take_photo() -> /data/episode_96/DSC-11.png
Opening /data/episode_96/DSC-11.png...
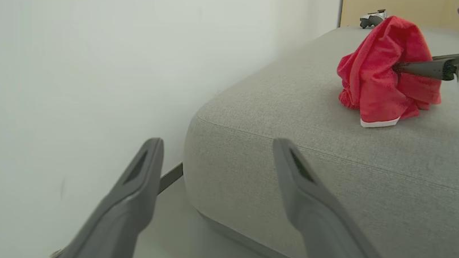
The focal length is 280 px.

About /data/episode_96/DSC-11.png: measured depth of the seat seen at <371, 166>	40 centimeters
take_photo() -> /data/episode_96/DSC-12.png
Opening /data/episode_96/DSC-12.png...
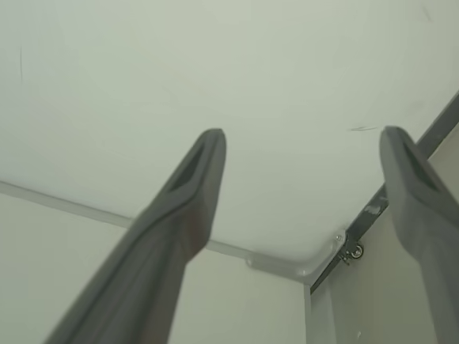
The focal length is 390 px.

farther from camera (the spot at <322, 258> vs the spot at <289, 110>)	the spot at <322, 258>
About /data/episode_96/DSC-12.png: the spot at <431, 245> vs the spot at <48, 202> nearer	the spot at <431, 245>
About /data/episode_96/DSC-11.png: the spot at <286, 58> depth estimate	80 centimeters
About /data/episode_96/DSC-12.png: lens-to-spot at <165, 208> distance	9 centimeters
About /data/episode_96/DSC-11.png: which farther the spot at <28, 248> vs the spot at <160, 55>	the spot at <160, 55>
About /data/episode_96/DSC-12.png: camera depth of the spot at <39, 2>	75 centimeters
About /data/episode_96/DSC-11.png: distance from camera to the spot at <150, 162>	9 centimeters
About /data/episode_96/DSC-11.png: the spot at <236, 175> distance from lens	52 centimeters
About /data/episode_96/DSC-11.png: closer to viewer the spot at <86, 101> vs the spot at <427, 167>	the spot at <427, 167>
